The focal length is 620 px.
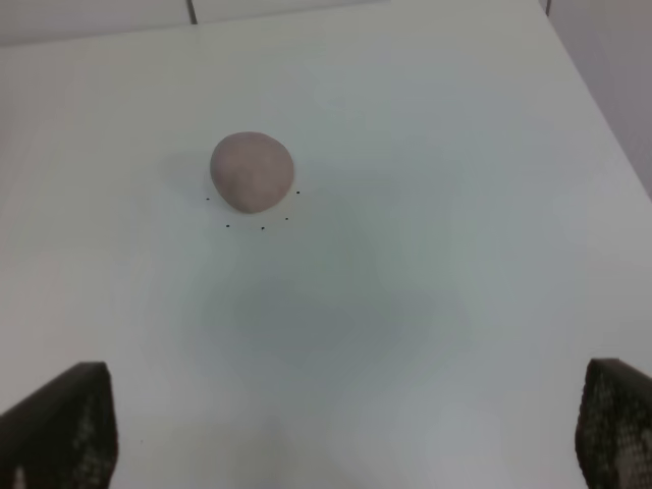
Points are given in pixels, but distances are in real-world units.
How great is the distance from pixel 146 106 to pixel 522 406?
0.44 metres

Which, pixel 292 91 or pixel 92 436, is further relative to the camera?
pixel 292 91

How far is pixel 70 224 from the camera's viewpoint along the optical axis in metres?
0.52

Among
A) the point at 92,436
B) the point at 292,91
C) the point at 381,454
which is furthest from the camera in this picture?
the point at 292,91

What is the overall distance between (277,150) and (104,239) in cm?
15.8

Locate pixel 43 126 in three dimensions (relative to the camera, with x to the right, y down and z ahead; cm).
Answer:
(-27.3, -11.4, 60.2)

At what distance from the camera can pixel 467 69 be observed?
0.62m

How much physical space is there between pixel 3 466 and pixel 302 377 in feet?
1.11

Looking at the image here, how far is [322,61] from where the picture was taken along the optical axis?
64.9cm

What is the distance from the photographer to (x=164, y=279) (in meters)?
0.47

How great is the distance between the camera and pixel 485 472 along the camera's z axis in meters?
0.37

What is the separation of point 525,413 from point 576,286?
0.11 metres

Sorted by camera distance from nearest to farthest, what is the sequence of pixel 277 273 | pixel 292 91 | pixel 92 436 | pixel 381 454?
pixel 92 436 → pixel 381 454 → pixel 277 273 → pixel 292 91

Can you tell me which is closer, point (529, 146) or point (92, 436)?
point (92, 436)

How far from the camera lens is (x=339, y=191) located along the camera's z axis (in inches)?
20.69

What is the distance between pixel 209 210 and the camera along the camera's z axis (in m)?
0.52

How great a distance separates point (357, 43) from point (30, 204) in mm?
362

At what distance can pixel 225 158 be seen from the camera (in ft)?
1.58

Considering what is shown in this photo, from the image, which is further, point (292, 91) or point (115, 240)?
point (292, 91)

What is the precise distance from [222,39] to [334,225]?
0.999 ft

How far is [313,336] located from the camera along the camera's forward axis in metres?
0.43

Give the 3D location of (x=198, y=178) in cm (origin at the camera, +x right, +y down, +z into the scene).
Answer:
(-11.4, -5.8, 54.4)

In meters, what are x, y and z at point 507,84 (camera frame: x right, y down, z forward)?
(0.174, -0.157, 0.607)
